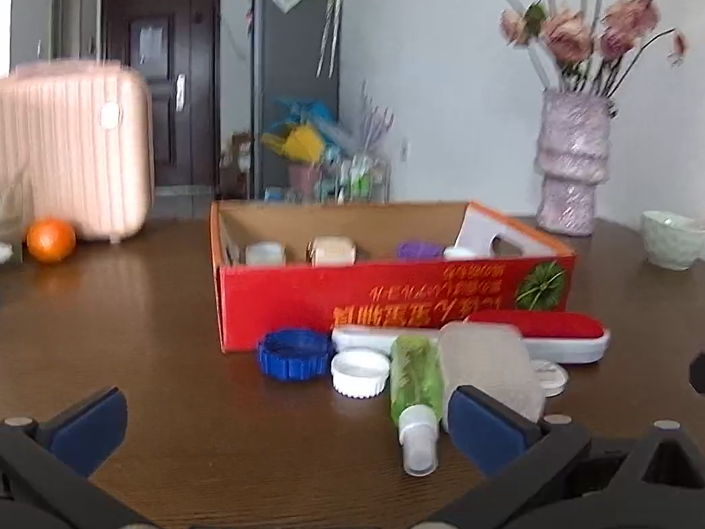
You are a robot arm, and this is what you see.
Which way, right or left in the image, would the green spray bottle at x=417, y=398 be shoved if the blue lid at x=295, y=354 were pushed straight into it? Right.
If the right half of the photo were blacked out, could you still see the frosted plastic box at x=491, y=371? No.
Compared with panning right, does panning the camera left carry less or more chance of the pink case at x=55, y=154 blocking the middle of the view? More.
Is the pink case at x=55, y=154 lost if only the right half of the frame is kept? Yes.
